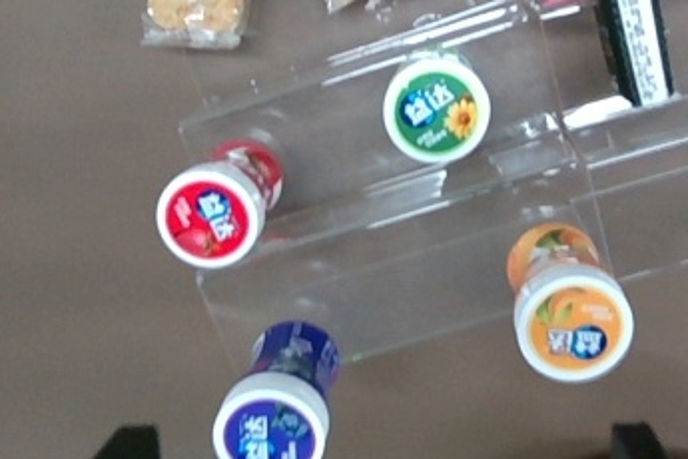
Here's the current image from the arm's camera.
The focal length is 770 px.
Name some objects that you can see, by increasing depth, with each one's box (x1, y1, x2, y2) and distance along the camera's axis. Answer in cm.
small round plastic bottle: [507, 222, 634, 383]; 35.7 cm
small round plastic bottle: [156, 140, 283, 269]; 40.9 cm
clear plastic tray: [197, 166, 612, 369]; 59.8 cm

